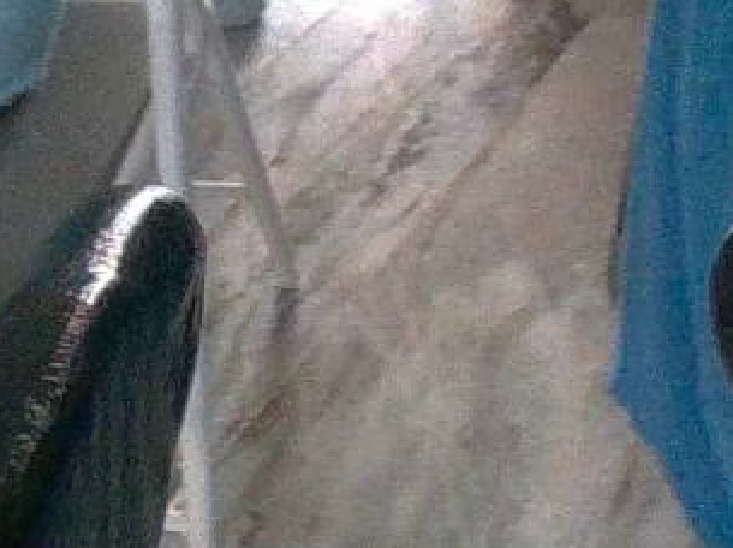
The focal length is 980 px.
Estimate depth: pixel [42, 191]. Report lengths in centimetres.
55.9 cm
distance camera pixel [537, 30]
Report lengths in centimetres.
119.8 cm
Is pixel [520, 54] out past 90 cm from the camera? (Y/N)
Y
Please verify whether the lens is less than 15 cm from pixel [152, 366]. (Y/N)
Y
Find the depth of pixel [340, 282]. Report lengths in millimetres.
989 mm
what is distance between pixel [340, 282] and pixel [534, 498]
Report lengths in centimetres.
28.8 cm
